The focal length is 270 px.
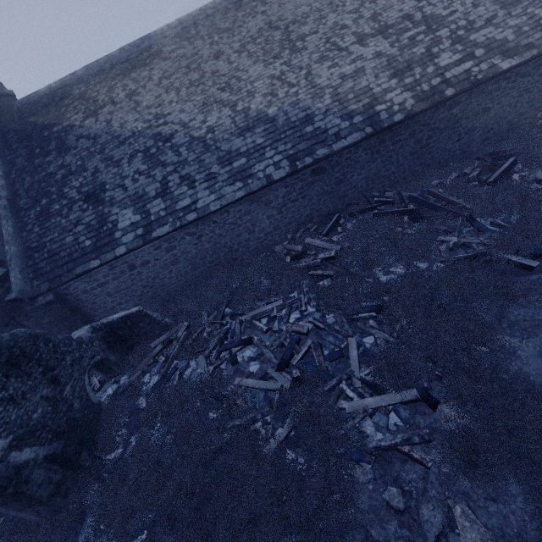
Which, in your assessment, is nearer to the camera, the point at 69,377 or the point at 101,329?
the point at 69,377

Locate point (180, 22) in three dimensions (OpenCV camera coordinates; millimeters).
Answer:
(-4038, -11128, 12133)

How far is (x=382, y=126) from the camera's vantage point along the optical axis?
9.96 metres

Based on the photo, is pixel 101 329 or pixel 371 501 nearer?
pixel 371 501

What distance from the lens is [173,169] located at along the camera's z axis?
35.4 ft

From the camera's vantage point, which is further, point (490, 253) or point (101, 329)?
point (101, 329)

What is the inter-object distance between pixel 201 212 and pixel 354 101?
283 inches

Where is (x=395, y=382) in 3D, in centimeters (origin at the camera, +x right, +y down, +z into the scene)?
(267, 240, 584)

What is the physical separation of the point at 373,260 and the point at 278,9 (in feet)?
38.5

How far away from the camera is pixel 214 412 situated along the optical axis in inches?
269

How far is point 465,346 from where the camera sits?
5.71 metres

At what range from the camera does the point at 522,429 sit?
4.32m

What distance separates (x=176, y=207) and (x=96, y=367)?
248 inches

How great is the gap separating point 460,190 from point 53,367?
13.9 metres

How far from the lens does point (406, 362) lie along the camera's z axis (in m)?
5.76

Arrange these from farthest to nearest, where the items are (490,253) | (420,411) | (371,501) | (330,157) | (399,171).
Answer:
(399,171), (330,157), (490,253), (420,411), (371,501)

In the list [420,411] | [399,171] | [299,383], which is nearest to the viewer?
[420,411]

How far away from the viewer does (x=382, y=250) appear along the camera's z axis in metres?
9.26

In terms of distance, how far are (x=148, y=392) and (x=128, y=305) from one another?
4927mm

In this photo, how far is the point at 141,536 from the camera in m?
5.48

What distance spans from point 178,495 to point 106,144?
495 inches

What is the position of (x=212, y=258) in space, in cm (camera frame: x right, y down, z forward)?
(-248, -52, 1158)

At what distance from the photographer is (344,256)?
944cm
